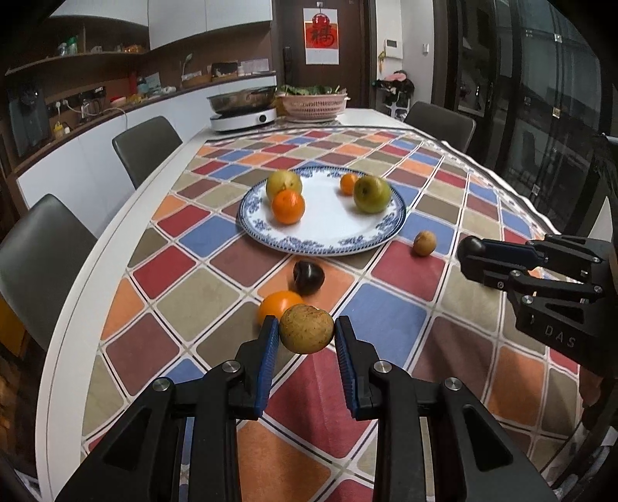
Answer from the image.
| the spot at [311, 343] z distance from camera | 11.1 centimetres |
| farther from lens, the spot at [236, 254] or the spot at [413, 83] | the spot at [413, 83] |
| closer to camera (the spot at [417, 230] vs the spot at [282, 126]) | the spot at [417, 230] |
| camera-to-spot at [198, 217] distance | 31.3 centimetres |
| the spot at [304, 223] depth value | 28.0 centimetres |
